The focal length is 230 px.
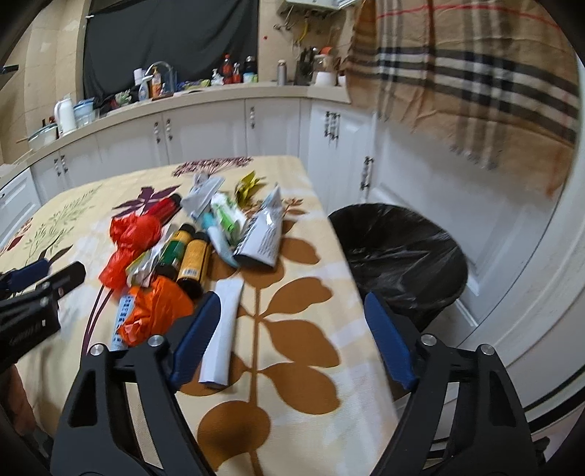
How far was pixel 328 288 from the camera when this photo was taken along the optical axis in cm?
18.3

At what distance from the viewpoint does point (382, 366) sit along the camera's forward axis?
0.13 meters

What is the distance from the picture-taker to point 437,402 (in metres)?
0.04

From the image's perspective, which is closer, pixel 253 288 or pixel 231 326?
pixel 231 326

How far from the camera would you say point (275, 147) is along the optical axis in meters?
1.18

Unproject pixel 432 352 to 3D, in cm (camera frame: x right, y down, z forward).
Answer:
(4.9, 4.1, 6.1)

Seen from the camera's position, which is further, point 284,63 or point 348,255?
point 284,63

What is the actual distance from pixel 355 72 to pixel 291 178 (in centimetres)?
43.2

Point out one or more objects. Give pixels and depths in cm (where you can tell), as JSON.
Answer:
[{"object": "white folded wrapper", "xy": [223, 334], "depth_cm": 14.0}, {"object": "red can", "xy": [165, 209], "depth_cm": 26.0}, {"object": "orange bag", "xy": [158, 312], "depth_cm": 12.4}, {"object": "red plastic bag", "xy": [134, 238], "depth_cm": 17.7}, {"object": "black bag", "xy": [399, 257], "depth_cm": 43.4}, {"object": "plaid cloth", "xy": [468, 74]}]

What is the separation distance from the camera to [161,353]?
6.3cm

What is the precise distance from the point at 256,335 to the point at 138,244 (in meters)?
0.14

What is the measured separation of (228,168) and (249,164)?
0.139 ft

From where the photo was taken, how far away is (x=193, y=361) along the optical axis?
0.237ft

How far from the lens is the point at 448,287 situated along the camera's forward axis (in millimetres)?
316

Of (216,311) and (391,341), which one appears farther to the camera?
(216,311)

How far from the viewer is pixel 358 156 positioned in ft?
2.44

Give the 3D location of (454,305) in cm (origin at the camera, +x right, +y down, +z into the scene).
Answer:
(37.8, 16.3, 41.4)

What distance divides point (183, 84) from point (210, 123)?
0.67 m
